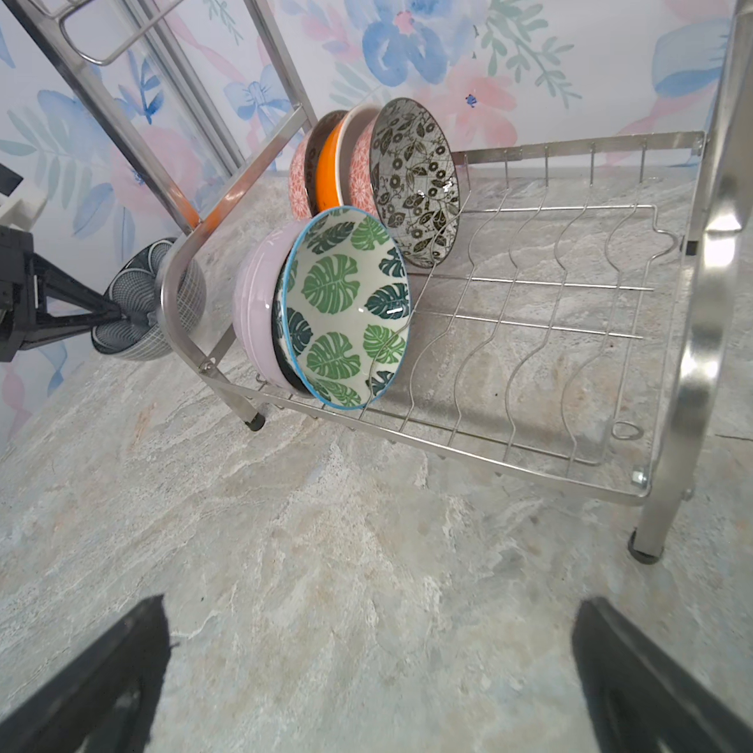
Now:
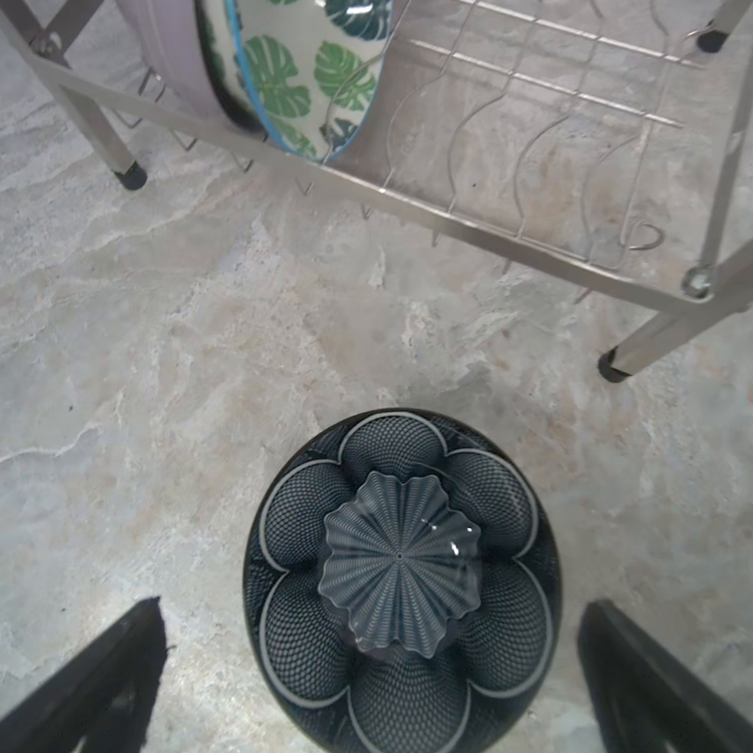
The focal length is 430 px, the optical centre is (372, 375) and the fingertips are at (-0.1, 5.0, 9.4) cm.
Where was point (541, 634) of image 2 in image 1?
out of view
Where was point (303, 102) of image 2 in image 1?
[355, 365]
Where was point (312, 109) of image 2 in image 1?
[361, 369]
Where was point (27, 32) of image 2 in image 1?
[198, 360]
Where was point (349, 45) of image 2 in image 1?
[385, 324]
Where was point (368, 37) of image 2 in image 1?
[396, 317]
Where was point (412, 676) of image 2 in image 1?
out of view
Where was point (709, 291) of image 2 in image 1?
[646, 485]
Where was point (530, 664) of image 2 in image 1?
out of view
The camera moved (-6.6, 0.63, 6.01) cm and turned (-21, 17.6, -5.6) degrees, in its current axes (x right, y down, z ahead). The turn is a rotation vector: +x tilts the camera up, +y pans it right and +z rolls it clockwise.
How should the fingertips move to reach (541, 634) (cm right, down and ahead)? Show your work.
Same point in image 1: out of view, so can't triangulate
Depth by eye ~ 15.3 cm
Right of the camera ~ 6.1 cm
Down from the camera ~ 8.7 cm
From the fingertips = (right, down, depth) - fingertips = (6.1, 8.7, 15.3) - (-0.1, 5.0, 9.4) = (6.2, 3.7, 5.9) cm
Between the fingers? no
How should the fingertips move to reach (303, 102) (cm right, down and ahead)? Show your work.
Same point in image 1: (355, 365)
Lens distortion: small
Corrected for the turn = (355, 365) rotated by (21, -17.6, 5.6) degrees = (218, 182)
Disparity in x = 218 - 303 = -85 px
Pixels from centre = 218 - 372 = -154 px
Depth = (focal length * move right - pixels from centre * move ahead) / disparity = (430 * (-6.6) - (-154) * 6.01) / (-85) = (-2838 - (-925.54)) / (-85) = -1912.46 / (-85) = 22.5 cm
Right of the camera ~ -3.6 cm
Down from the camera ~ -13.4 cm
From the fingertips = (right, down, depth) - fingertips = (-3.6, -13.4, 22.5) - (-0.1, 5.0, 9.4) = (-3.5, -18.4, 13.1) cm
Between the fingers? no
